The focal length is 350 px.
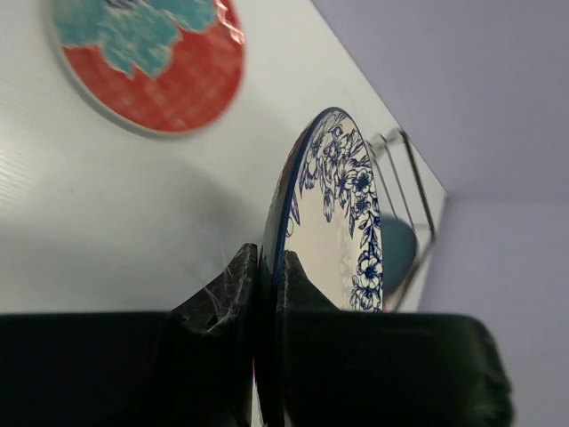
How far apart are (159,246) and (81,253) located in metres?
0.082

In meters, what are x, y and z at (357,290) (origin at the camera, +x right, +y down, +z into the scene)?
(0.057, 0.057, 0.271)

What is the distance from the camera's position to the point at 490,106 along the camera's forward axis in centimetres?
62.1

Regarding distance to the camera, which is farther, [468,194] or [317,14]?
[468,194]

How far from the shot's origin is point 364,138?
0.679m

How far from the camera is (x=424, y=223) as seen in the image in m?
0.893

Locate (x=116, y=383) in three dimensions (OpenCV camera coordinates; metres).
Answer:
(-0.015, 0.014, 0.030)

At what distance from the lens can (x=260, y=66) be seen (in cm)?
48.8

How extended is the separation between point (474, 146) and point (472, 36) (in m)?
0.284

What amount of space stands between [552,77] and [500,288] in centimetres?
51.1

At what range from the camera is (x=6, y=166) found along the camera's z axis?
0.986ft

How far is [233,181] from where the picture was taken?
47.0 cm

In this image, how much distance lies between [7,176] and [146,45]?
0.186m

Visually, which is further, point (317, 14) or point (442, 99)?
point (442, 99)

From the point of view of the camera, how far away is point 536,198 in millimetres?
830

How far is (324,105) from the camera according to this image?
589 millimetres

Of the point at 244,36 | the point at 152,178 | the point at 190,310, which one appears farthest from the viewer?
the point at 244,36

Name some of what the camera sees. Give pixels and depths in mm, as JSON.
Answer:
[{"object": "red-and-teal plate", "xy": [152, 62], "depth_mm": 373}]
